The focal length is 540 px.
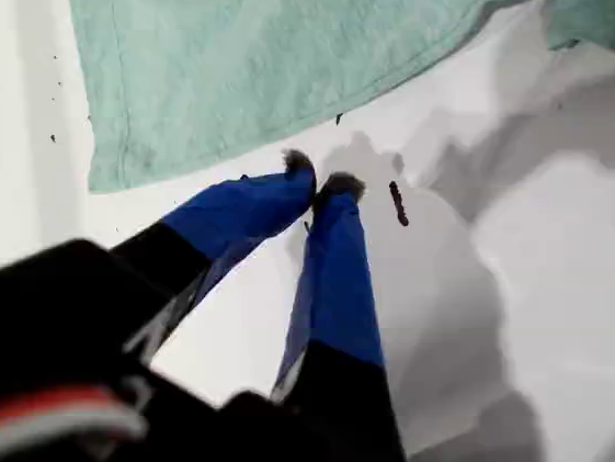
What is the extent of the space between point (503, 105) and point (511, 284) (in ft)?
0.20

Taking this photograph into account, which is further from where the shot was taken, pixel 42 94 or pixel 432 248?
pixel 42 94

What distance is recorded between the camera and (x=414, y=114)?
193 mm

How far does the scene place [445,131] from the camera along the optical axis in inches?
7.49

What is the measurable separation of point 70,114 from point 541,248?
228mm

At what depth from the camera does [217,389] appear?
10.10 inches

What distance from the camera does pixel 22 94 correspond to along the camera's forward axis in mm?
287

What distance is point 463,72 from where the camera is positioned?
18.5 cm

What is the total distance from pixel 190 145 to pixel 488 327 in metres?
0.14

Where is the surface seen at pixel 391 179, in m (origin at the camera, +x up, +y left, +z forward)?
(0.019, -0.032, 0.201)

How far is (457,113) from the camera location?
0.19m

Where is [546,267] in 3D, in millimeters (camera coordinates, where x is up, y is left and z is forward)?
(-12, -78, 176)

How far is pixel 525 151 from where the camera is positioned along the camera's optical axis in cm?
17.7

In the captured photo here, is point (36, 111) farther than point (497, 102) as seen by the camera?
Yes

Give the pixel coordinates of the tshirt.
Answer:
[298,48]

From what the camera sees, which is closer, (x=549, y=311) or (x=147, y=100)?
(x=549, y=311)

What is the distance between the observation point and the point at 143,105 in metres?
0.24

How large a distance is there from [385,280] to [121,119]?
14.5 cm
